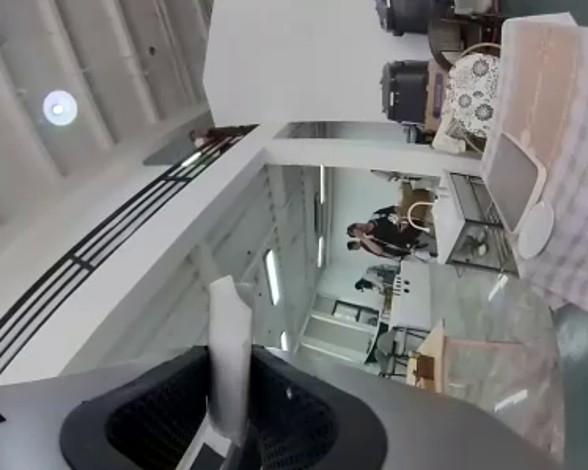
What's the camera depth reading for the spot at (137, 80)? [cm]
400cm
What's the camera depth reading for the spot at (87, 184)? [cm]
260cm
What's the camera depth reading for the spot at (33, 252)? [cm]
157cm
What's the camera depth reading for the spot at (277, 230)? [cm]
387cm
What's the camera depth reading for the spot at (165, 32)? [cm]
426cm
What's the camera depth reading for the spot at (264, 187)? [cm]
323cm
